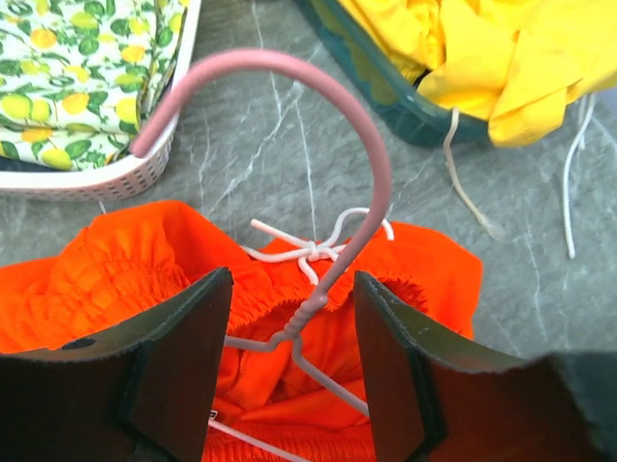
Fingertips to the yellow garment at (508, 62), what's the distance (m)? 0.283 metres
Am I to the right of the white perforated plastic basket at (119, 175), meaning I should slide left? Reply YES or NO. YES
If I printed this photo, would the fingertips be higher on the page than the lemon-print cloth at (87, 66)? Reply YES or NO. NO
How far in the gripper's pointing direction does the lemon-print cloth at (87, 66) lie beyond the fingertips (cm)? 25.6 centimetres
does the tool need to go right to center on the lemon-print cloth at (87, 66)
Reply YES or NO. NO
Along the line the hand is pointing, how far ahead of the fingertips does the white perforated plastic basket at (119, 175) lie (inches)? 4.5 inches
